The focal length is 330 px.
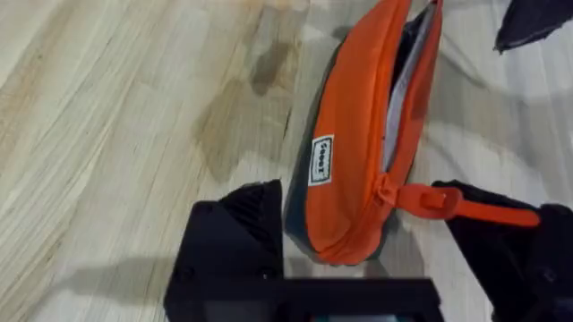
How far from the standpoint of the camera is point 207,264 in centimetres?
12.7

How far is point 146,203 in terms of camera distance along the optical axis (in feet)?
0.799

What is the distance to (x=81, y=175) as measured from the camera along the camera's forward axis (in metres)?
0.243

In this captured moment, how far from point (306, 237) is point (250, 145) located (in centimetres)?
9.1

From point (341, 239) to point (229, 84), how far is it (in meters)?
0.174

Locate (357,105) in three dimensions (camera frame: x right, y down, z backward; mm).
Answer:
(46, -36, -204)

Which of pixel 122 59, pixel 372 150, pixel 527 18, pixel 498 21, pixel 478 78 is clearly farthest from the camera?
pixel 498 21

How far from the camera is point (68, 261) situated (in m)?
0.221

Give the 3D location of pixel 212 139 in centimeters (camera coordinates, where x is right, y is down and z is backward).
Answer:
(-6.0, -2.1, -27.3)

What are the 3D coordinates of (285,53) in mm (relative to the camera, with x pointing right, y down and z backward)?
(1, -109, -320)

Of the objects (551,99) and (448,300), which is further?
(551,99)

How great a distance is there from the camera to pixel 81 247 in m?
0.225

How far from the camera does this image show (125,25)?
0.987 feet

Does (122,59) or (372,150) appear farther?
(122,59)

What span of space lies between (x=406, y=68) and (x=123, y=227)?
22.2 cm

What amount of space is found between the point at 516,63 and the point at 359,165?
30.0cm

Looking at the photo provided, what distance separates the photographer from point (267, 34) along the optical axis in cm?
32.5

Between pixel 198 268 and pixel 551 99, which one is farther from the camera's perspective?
pixel 551 99

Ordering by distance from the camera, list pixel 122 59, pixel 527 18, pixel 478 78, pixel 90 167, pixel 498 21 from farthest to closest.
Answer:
pixel 498 21
pixel 478 78
pixel 122 59
pixel 90 167
pixel 527 18

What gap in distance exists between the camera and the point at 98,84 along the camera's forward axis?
0.274 m

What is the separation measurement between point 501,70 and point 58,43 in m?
0.446

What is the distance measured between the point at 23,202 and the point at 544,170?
0.449 metres

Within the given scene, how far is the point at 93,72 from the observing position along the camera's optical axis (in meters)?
0.277
